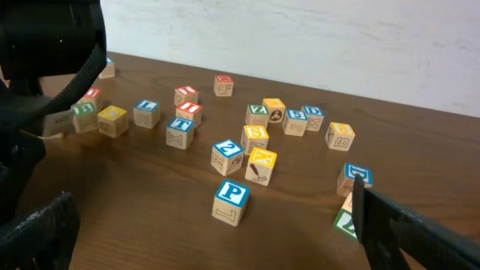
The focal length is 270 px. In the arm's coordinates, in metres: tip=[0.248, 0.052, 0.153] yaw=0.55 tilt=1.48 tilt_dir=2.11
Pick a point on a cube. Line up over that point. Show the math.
Cube: pixel (234, 191)
Going straight down, the gripper lands: below the image
Error right in the image ≈ 0.030 m
Error up in the image ≈ 0.139 m
Image right, in the arm's axes = (cos(yaw), sin(yaw)) = (cos(0.55), sin(0.55)) = (0.853, 0.523)
Image up, in the arm's axes = (-sin(yaw), cos(yaw)) = (-0.523, 0.853)
Move = error right * image right + error up * image up = 0.030 * (0.853, 0.523) + 0.139 * (-0.523, 0.853) = (-0.047, 0.134) m
Goal = tip + move = (0.248, 0.052) + (-0.047, 0.134) = (0.201, 0.186) m
Distance to move = sqrt((-0.047)^2 + 0.134^2) = 0.142 m
Lined up to begin with (within 0.02 m)? 0.142 >= 0.02, so no
